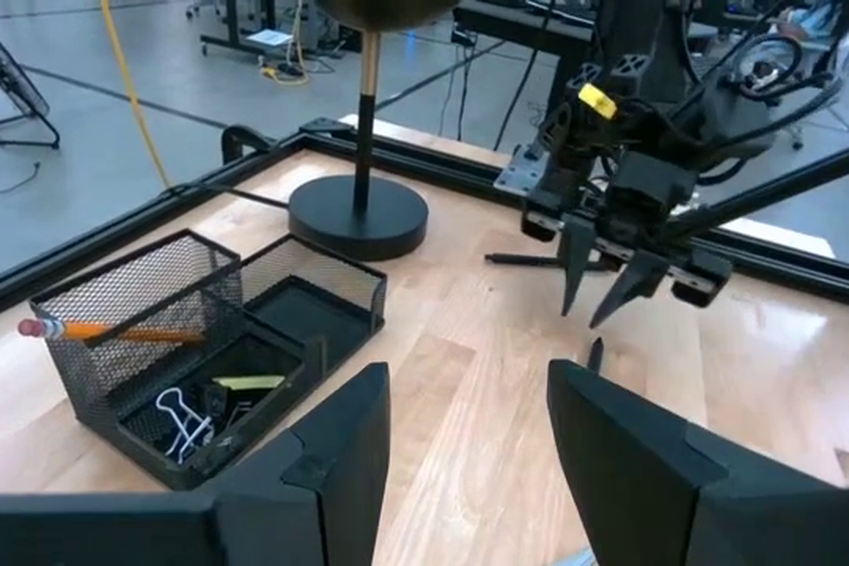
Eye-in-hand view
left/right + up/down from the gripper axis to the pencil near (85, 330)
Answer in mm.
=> 180 mm left and 52 mm down.
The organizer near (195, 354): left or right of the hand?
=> Left.
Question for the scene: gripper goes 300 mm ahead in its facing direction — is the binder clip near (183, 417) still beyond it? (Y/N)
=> N.
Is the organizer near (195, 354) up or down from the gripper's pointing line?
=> Down.
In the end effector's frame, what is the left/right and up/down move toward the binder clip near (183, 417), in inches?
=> 6.2 in left and 5.0 in down.
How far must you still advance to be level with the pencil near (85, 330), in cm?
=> ~13.6 cm.
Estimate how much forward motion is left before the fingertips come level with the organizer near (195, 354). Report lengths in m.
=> ~0.215 m.
